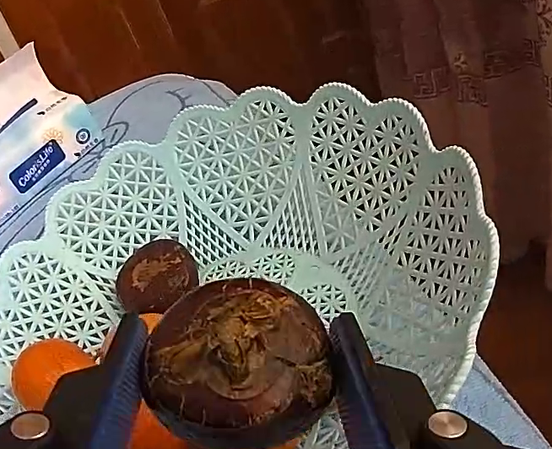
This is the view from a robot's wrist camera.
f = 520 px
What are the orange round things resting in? a pale green lattice basket
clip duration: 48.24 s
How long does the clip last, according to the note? 48.24 s
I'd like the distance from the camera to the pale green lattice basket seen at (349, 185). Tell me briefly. 9.3in from the camera.
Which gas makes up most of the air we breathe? nitrogen
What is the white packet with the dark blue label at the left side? It looks like a pack of tissues.
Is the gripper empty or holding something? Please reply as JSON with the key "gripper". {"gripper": "holding something"}
